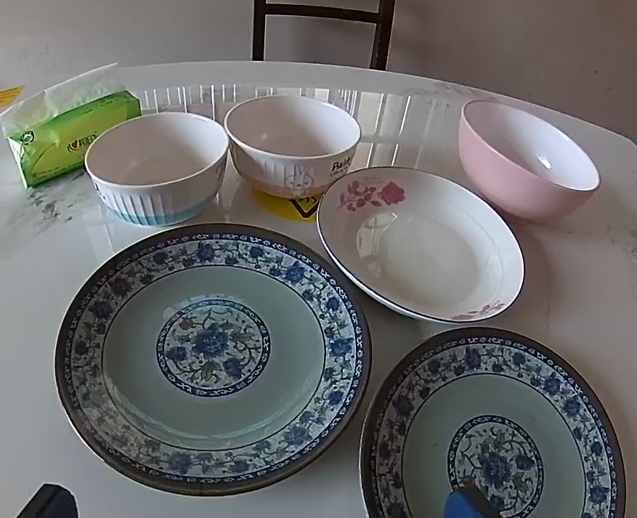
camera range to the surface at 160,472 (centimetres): 20.5
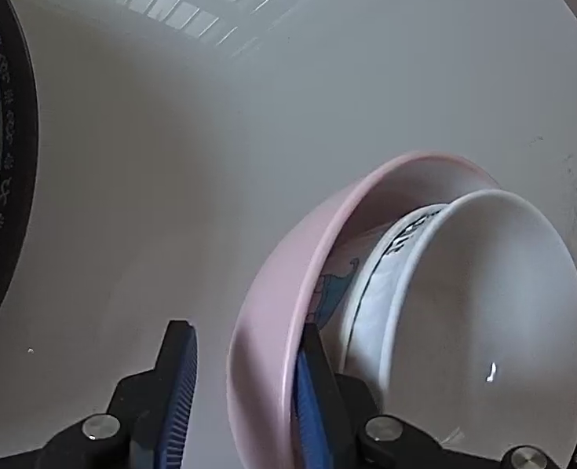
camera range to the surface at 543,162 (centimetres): 40.7
